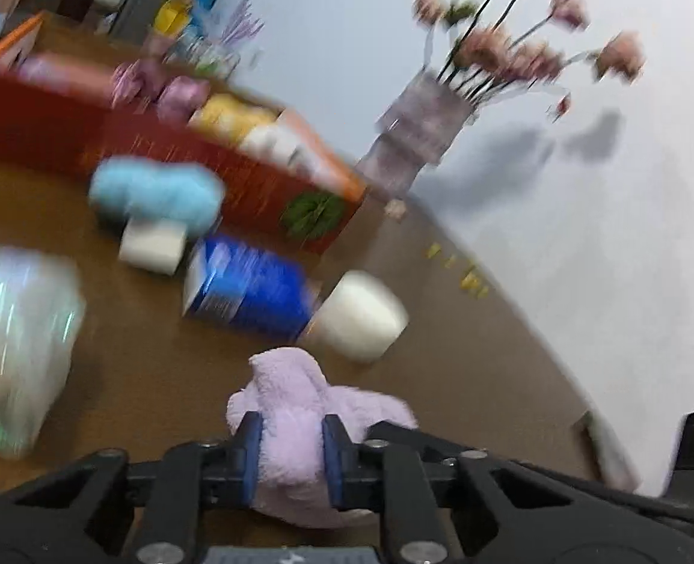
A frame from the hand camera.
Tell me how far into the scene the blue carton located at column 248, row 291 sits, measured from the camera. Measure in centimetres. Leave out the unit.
24.9
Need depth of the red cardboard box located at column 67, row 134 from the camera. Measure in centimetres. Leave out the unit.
23.9
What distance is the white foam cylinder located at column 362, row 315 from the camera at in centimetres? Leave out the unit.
30.9
